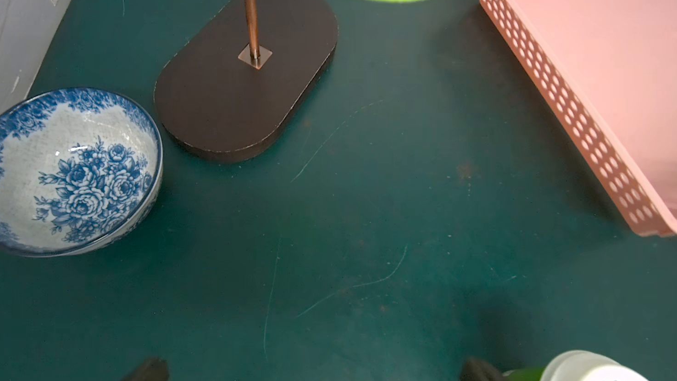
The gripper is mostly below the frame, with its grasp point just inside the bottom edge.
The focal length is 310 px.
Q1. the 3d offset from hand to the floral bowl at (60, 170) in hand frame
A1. 19.7 cm left, 0.3 cm up, 16.1 cm forward.

